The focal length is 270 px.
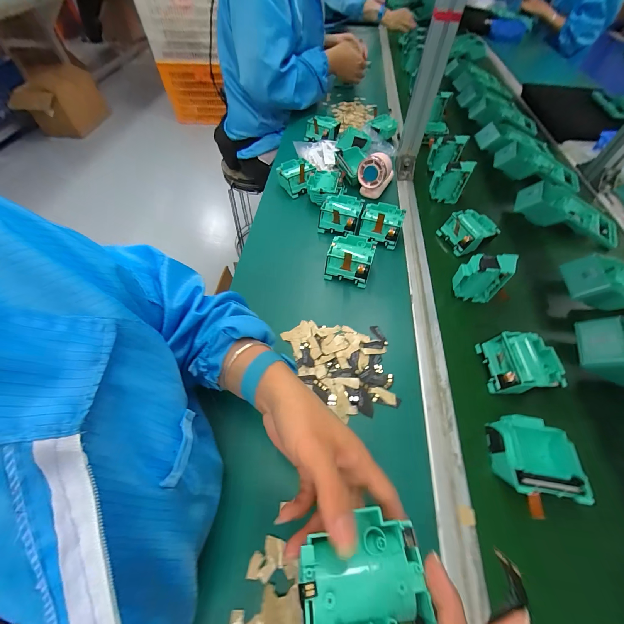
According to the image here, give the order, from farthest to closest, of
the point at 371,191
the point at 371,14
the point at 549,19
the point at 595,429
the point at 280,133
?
the point at 549,19
the point at 371,14
the point at 280,133
the point at 371,191
the point at 595,429

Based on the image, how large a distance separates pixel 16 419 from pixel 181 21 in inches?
108.80

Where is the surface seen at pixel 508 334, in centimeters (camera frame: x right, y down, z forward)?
(26.9, 3.1, 37.7)

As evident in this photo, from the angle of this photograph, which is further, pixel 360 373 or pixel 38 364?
pixel 360 373

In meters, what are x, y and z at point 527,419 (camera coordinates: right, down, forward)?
(0.256, 0.128, 0.327)

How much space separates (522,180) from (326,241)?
0.506m

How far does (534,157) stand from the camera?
65.3 cm

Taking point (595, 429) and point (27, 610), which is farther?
point (595, 429)

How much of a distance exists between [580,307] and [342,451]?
503 millimetres

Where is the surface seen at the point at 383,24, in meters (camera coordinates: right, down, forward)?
(0.325, -1.315, 1.256)

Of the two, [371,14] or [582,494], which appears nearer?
[582,494]

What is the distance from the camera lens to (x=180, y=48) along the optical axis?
1.900 m

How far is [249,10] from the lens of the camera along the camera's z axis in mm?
646

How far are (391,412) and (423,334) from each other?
0.133 m

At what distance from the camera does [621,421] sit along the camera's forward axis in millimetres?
337

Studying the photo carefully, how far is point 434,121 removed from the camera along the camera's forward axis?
2.558 feet

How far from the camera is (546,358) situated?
1.196 feet

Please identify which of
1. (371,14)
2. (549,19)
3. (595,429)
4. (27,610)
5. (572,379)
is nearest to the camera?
(27,610)

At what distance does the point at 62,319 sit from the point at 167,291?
136mm

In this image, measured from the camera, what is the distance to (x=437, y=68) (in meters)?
0.514

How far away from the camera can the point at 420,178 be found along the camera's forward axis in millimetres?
687

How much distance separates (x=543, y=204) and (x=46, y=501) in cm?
76.4

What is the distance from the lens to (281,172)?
1.920ft
